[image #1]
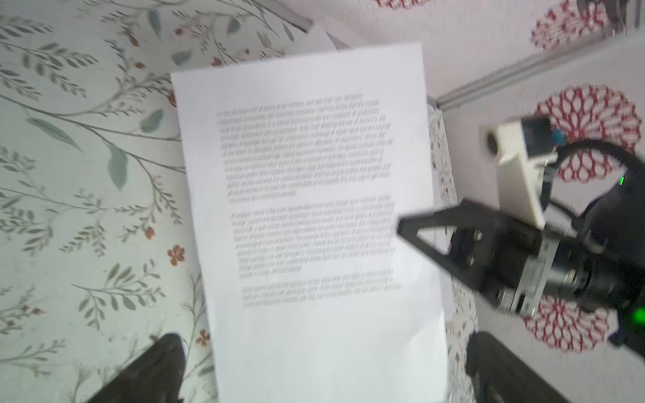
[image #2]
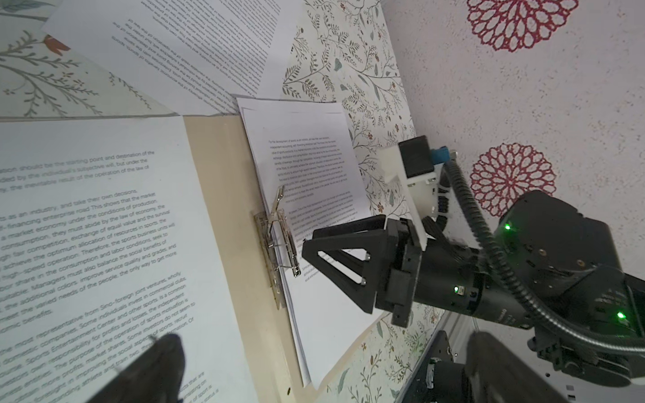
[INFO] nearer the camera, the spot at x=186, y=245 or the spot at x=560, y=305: The spot at x=560, y=305.
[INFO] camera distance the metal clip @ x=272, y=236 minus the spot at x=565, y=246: 15 centimeters.
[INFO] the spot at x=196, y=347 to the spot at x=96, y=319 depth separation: 5 centimeters.
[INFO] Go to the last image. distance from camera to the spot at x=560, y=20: 57 centimeters.
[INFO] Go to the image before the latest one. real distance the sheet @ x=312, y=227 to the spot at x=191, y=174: 11 centimeters.
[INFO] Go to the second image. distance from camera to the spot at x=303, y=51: 45 centimeters.
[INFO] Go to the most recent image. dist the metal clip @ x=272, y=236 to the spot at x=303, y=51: 28 centimeters.
